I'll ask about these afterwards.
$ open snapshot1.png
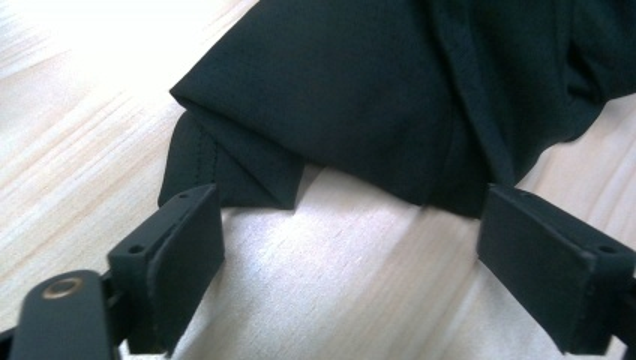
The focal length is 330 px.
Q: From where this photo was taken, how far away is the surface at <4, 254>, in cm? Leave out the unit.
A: 10.4
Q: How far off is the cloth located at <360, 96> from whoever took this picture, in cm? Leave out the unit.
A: 10.2
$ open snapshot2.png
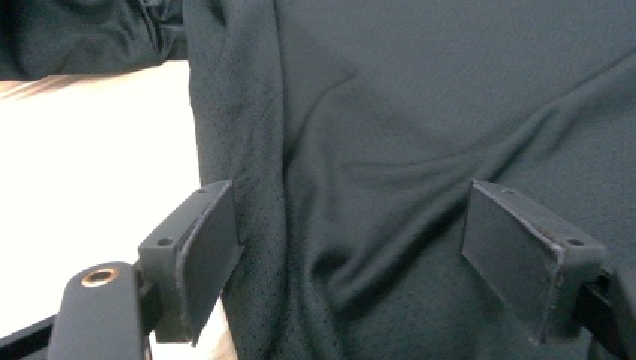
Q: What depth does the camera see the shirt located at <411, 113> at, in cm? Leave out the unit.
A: 15.5
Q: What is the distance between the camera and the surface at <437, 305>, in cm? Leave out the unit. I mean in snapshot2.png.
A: 10.5
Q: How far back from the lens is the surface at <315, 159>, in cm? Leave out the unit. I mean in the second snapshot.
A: 13.9
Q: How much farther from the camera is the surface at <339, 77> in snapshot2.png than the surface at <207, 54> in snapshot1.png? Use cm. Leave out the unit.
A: 5.1
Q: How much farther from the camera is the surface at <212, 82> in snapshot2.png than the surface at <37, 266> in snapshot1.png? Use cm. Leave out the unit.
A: 3.2
